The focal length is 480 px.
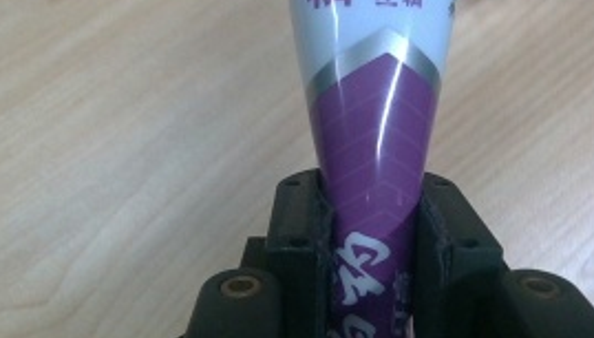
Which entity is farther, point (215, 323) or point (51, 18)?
point (51, 18)

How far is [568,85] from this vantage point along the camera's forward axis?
184 mm

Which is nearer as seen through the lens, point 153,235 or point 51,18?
point 153,235

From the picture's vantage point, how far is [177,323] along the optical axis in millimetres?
180

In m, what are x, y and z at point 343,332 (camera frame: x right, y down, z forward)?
(0.008, 0.029, 0.083)

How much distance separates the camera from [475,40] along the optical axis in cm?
19.1

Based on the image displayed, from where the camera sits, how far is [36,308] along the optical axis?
7.31 inches

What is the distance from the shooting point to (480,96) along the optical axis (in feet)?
0.611

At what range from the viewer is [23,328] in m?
0.185

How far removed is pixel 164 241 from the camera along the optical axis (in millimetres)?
186

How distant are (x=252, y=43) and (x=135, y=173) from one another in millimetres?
71

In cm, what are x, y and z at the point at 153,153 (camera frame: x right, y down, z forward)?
(-5.7, -0.6, 19.4)

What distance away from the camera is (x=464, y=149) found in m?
0.183

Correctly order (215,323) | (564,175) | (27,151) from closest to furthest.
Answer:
1. (215,323)
2. (564,175)
3. (27,151)

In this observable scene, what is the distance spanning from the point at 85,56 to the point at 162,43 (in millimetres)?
33

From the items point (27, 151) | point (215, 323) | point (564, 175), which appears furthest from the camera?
point (27, 151)

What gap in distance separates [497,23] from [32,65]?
19.2 centimetres

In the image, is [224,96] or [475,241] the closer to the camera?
[475,241]

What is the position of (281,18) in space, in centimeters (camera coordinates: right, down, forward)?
(-0.6, -6.1, 20.0)

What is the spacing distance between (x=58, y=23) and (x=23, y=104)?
0.038 meters

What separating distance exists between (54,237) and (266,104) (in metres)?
0.099

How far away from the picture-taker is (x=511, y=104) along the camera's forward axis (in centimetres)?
18.5
